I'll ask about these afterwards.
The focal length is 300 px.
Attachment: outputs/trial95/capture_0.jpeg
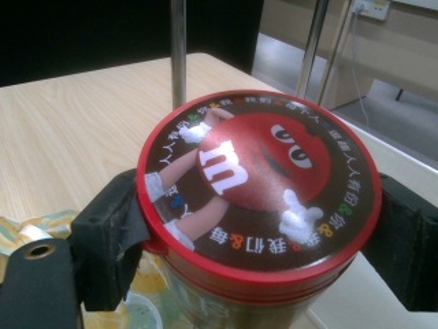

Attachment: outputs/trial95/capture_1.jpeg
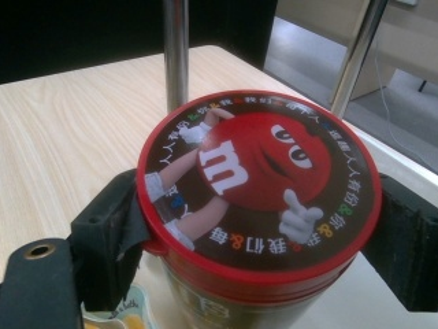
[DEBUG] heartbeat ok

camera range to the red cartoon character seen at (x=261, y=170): 0.080 m.
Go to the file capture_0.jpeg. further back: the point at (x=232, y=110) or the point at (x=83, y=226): The point at (x=232, y=110).
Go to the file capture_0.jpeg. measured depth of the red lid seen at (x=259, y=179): 0.079 m.
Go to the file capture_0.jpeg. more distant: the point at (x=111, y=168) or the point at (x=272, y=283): The point at (x=111, y=168).
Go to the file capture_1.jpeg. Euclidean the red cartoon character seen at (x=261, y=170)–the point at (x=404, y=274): 0.044 m.
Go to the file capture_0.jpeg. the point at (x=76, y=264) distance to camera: 0.065 m.
